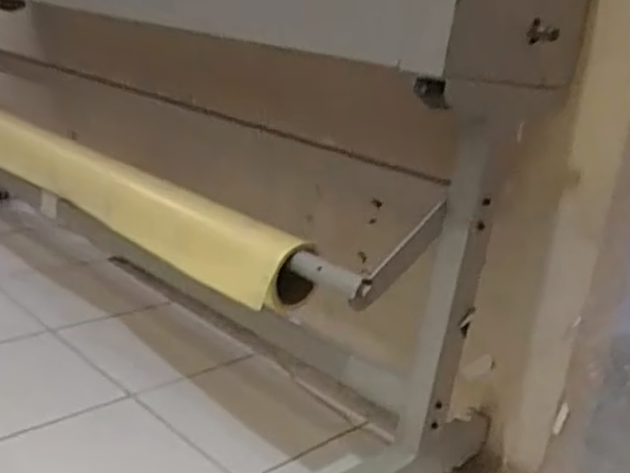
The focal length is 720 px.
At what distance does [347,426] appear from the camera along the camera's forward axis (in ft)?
4.109

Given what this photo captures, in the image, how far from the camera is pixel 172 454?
3.914 ft

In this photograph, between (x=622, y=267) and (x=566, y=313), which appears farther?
(x=566, y=313)

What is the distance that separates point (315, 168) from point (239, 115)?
16.5cm

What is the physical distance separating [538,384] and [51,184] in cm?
92.0

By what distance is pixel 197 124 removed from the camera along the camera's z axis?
4.541ft

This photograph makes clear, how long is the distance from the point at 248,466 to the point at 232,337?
0.404m

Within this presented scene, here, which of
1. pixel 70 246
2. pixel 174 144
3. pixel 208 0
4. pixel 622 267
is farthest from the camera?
pixel 70 246

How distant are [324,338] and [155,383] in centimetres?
34.4

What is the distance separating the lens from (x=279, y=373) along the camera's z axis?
4.682 feet

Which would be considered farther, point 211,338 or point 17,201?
point 17,201

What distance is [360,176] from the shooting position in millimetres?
1115

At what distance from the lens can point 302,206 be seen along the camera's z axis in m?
1.369

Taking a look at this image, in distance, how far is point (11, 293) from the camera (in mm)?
1626

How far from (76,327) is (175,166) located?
0.402 metres

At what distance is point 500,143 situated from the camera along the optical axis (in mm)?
960

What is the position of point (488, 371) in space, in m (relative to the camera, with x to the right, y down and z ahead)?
(0.277, 0.215, 1.148)

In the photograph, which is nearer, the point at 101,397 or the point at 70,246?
the point at 101,397

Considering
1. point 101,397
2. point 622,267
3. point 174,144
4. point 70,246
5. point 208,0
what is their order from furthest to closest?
1. point 70,246
2. point 174,144
3. point 101,397
4. point 208,0
5. point 622,267

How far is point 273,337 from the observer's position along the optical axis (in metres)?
1.253

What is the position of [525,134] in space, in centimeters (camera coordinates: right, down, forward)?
(27.9, -13.5, 95.7)

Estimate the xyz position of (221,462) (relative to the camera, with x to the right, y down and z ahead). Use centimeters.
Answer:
(-15.2, 36.7, 116.1)

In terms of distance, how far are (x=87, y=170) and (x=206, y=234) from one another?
358 mm
